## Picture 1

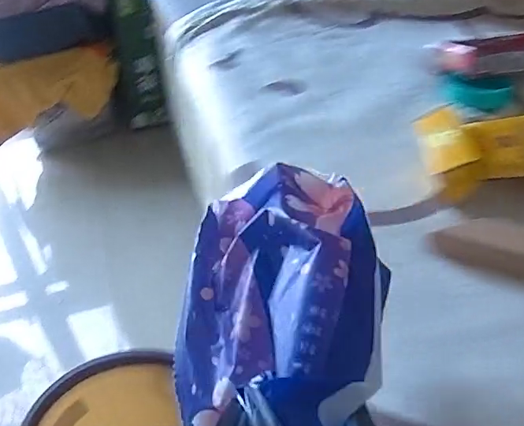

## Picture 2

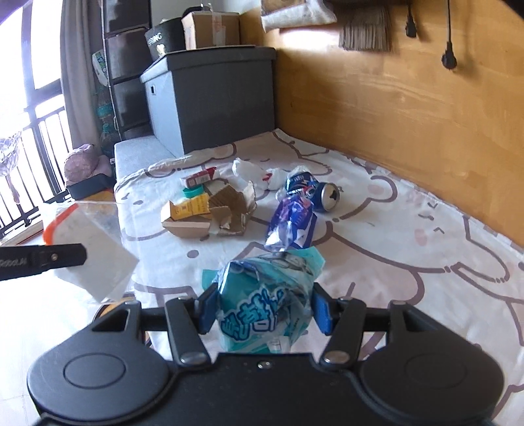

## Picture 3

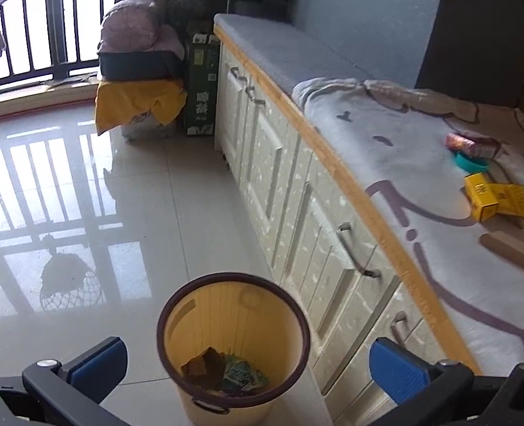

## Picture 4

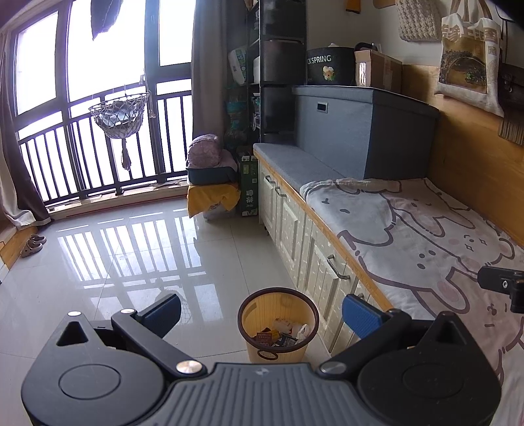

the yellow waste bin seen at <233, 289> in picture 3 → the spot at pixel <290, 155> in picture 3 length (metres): 0.288
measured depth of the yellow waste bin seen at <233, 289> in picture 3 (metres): 0.652
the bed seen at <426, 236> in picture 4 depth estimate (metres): 0.543
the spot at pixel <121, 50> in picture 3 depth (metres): 1.170
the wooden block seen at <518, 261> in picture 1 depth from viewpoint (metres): 0.256
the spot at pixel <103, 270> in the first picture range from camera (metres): 1.115
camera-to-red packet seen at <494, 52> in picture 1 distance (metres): 0.391
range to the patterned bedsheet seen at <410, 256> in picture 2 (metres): 0.346
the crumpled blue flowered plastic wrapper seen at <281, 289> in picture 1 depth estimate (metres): 0.150
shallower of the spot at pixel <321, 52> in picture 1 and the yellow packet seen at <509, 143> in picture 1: yellow packet seen at <509, 143> in picture 1
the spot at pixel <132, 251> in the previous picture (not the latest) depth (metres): 0.996
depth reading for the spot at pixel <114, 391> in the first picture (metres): 0.621
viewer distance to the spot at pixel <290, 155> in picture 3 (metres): 0.729
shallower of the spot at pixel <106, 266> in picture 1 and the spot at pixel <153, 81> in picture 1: spot at pixel <106, 266> in picture 1
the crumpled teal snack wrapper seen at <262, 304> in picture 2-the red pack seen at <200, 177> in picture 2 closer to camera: crumpled teal snack wrapper
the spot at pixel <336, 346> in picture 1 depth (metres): 0.137
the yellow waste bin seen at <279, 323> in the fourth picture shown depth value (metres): 0.835
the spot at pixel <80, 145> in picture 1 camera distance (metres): 1.509
